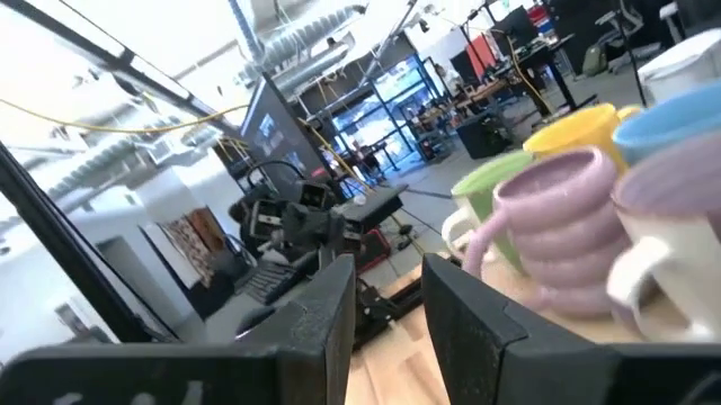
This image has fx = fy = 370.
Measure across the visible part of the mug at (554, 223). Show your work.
True span ≈ 11.6 cm
Edges: (537, 283), (577, 149)
Apparent span = √((577 − 537)² + (283 − 149)²) = 140 px
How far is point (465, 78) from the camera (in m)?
4.584
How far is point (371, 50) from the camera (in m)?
5.052
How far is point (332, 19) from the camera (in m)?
4.582
